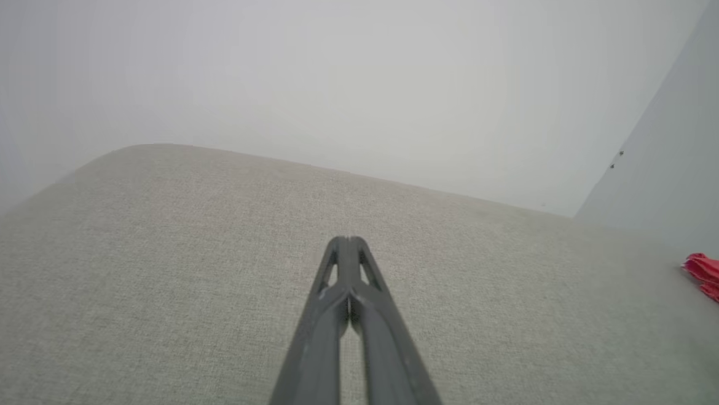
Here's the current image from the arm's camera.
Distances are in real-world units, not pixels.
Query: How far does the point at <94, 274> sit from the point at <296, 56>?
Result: Approx. 50.3 centimeters.
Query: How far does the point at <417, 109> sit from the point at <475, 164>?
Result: Approx. 20.8 centimeters.
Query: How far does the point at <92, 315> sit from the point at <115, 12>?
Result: Approx. 58.6 centimeters.
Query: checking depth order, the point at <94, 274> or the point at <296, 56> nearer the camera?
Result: The point at <94, 274>.
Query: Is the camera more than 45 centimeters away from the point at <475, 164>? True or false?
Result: True.
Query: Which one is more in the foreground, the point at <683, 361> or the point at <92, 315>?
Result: The point at <92, 315>.
